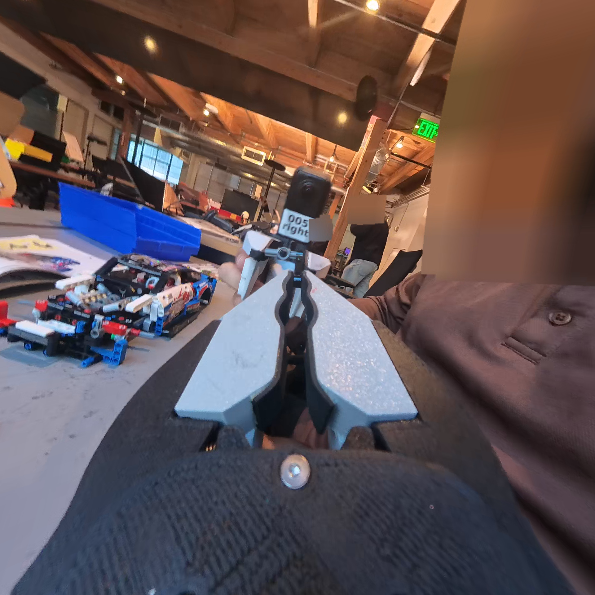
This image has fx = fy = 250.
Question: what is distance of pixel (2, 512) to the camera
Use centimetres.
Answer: ~11.8 centimetres

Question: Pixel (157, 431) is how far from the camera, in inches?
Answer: ~2.4 inches

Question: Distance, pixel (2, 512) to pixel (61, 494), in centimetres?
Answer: ~2.0 centimetres

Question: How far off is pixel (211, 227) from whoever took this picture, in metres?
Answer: ~0.918 metres

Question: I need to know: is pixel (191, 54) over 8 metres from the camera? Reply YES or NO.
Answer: NO

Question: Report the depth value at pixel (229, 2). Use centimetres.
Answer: ~321.7 centimetres

